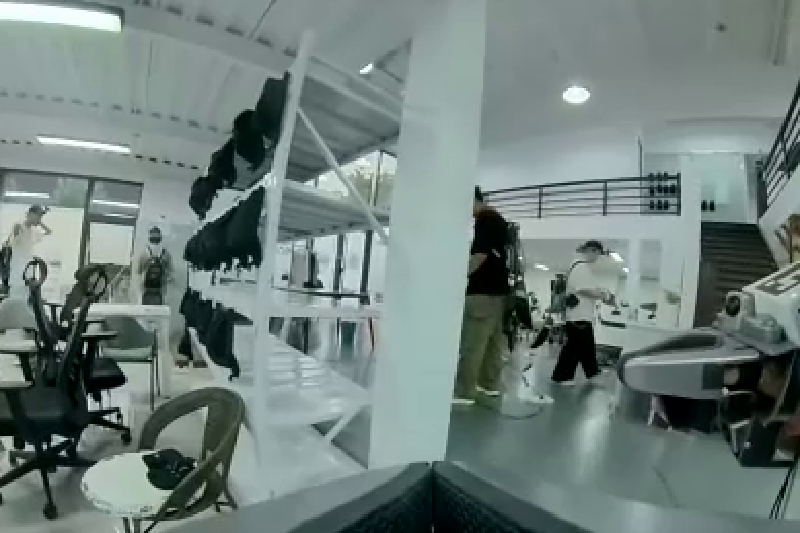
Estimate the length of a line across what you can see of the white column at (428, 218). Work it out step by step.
Physical span: about 30.9 cm
Edges: (392, 215), (470, 222)
Apparent span = sqrt((470 - 392)^2 + (222 - 215)^2) = 78 px
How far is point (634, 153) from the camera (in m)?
5.225
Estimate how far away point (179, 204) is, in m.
3.777
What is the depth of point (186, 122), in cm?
275.7
